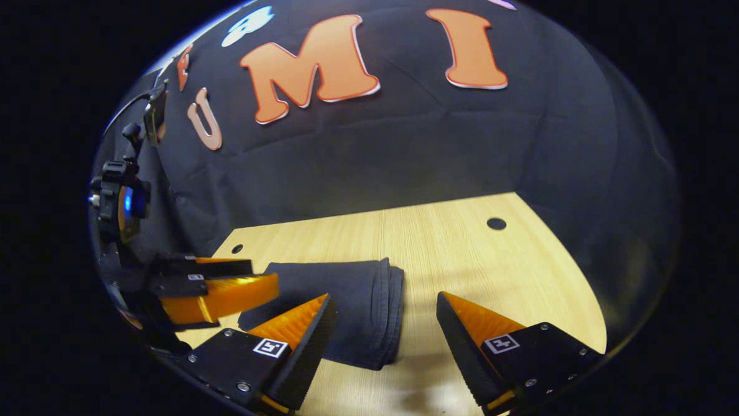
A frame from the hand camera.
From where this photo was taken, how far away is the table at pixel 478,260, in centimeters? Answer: 36.0
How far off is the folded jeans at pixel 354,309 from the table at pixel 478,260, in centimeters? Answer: 27.3
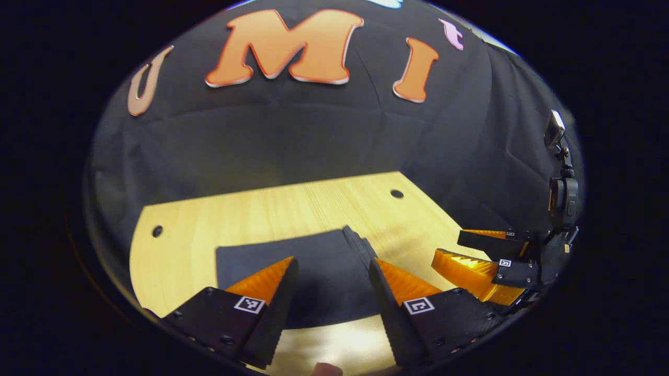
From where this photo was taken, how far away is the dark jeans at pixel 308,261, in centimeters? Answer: 33.4
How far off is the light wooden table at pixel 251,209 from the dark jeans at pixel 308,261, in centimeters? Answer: 25.7
